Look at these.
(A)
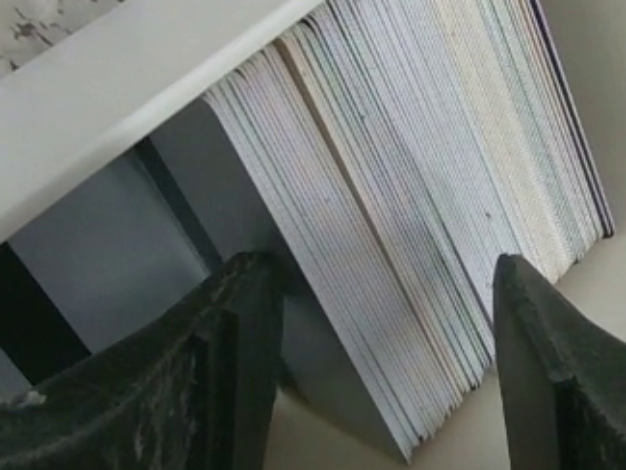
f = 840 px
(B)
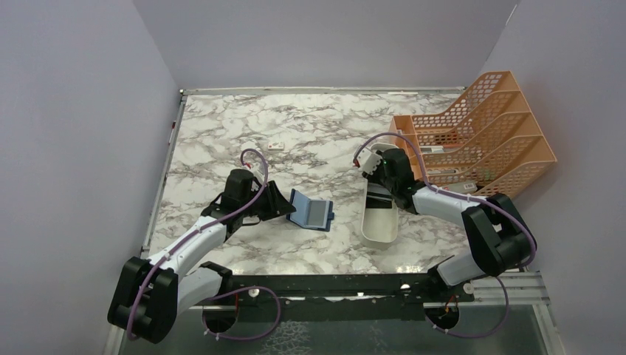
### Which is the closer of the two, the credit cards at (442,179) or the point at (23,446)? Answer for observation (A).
the point at (23,446)

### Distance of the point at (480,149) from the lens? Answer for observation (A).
6.2 inches

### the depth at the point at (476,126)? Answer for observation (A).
6.2 inches

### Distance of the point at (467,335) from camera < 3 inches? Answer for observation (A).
nope

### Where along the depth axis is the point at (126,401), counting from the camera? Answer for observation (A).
3.4 inches

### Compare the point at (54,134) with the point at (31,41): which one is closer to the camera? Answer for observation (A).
the point at (54,134)

